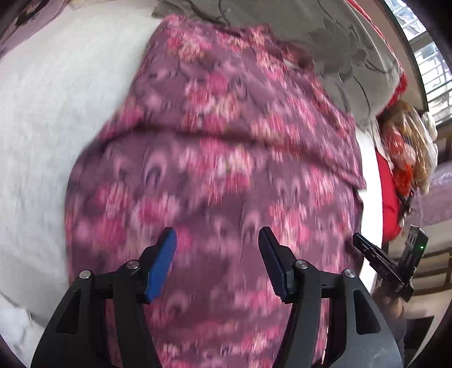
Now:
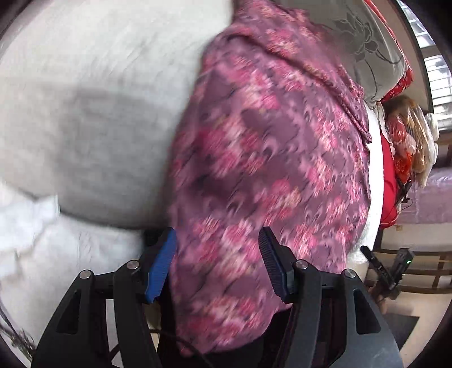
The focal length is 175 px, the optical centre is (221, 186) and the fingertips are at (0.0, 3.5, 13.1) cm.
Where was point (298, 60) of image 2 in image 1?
[238, 129]
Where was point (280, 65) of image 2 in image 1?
[202, 155]
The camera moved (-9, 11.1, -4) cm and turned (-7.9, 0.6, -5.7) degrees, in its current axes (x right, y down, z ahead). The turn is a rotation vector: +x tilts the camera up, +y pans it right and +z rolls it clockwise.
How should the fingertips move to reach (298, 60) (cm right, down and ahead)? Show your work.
In image 1: (238, 129)
Lens distortion: too large to triangulate
Depth by eye ≈ 18.7 cm
Right of the camera ≈ 11.3 cm
Down from the camera ≈ -18.4 cm
From the fingertips = (right, down, depth) - fingertips = (11.3, -18.4, 18.7) - (0.0, 3.5, 13.1) = (11.3, -21.9, 5.6) cm
Would closing now pinch that exact spot? no
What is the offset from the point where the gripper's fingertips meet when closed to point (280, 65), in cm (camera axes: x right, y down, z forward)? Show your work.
In image 1: (202, 155)
Lens distortion: too large to triangulate
Depth by eye ≈ 17.7 cm
Right of the camera ≈ 7.7 cm
Down from the camera ≈ -15.6 cm
From the fingertips = (right, down, depth) - fingertips = (7.7, -15.6, 17.7) - (0.0, 3.5, 13.1) = (7.7, -19.1, 4.6) cm
Would closing now pinch that exact spot? no
